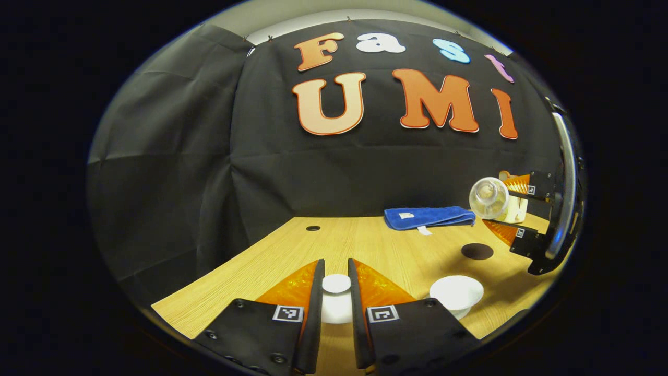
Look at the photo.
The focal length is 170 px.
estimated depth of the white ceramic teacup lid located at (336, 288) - 4.0 inches.
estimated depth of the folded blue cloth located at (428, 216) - 22.6 inches.
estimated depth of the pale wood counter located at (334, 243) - 19.7 inches.
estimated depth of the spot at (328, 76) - 23.2 inches.
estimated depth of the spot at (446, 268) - 11.0 inches.
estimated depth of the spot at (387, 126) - 23.7 inches.
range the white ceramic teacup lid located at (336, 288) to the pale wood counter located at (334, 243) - 16.3 inches.
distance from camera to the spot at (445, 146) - 21.1 inches.
